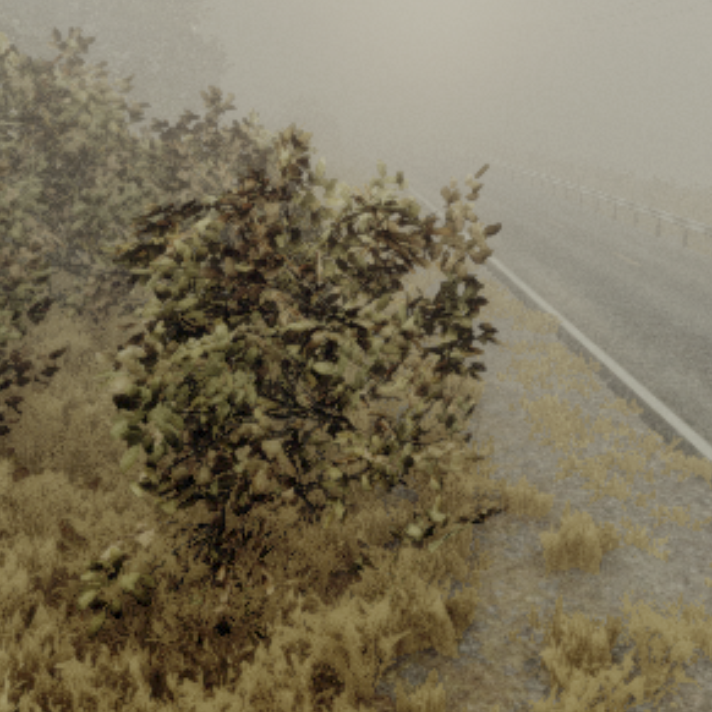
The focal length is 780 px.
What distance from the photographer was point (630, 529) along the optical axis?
250 inches

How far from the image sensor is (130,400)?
4643 millimetres

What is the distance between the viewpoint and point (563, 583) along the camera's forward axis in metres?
5.87

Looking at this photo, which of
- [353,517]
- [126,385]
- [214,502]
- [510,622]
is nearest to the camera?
[126,385]

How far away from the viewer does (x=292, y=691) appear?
14.8 feet

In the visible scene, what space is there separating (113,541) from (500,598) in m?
2.60

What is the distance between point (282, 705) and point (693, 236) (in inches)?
987

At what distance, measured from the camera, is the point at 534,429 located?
27.9 ft

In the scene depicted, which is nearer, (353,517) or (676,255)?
(353,517)

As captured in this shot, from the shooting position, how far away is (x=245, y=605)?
540cm

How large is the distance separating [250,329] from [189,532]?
1.53 metres

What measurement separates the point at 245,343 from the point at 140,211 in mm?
5320

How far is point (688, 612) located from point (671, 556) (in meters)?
0.90

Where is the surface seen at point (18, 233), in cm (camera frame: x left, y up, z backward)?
(364, 145, -960)

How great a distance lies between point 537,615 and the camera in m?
5.36

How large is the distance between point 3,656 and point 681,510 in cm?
499

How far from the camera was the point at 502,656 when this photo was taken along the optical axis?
5123 mm

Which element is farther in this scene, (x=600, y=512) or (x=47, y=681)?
(x=600, y=512)

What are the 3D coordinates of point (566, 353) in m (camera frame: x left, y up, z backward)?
(-3.04, 0.05, -10.87)

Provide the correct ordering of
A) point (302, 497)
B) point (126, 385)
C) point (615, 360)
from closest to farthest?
1. point (126, 385)
2. point (302, 497)
3. point (615, 360)

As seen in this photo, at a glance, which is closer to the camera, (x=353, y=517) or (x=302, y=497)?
(x=302, y=497)

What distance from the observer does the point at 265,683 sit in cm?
450
